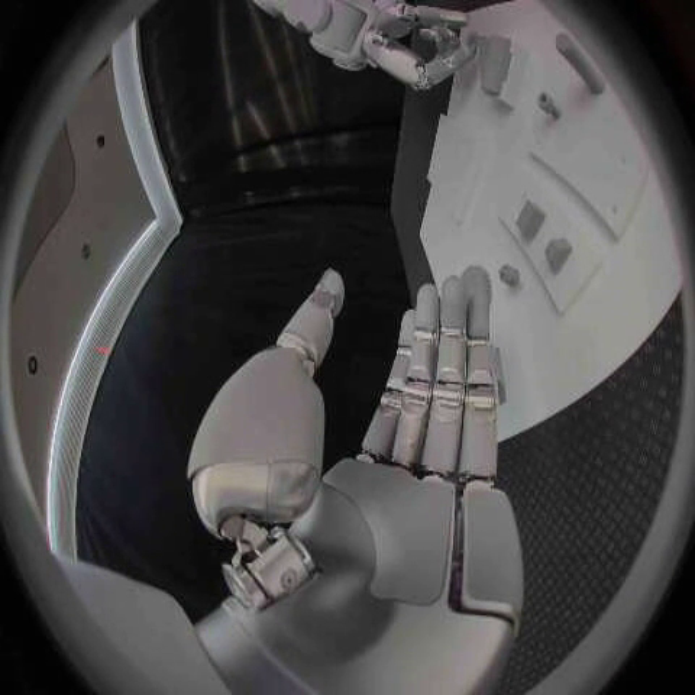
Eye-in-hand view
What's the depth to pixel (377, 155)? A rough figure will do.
About 102 cm from the camera.
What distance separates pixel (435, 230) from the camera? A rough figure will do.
Around 34 cm.
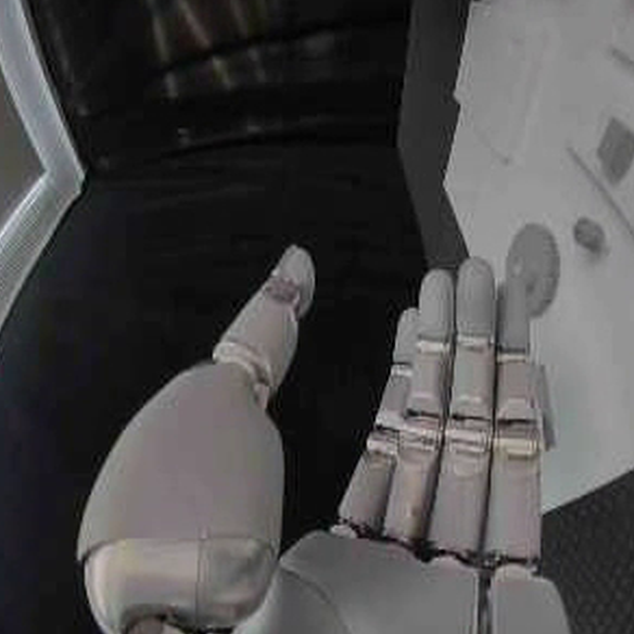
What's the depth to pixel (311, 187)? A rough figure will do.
About 119 cm from the camera.
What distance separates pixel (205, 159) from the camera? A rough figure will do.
Around 136 cm.
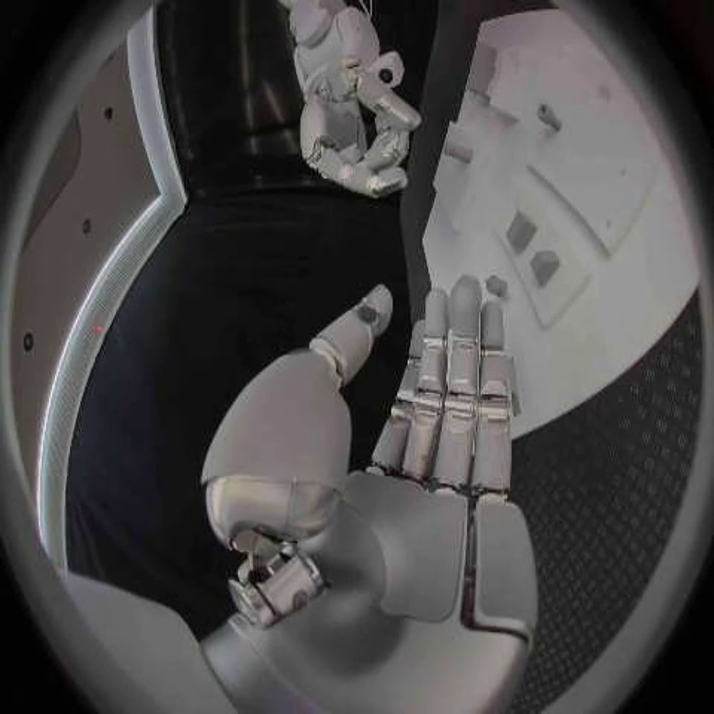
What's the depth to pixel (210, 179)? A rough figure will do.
About 106 cm from the camera.
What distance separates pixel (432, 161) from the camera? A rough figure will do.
Around 36 cm.
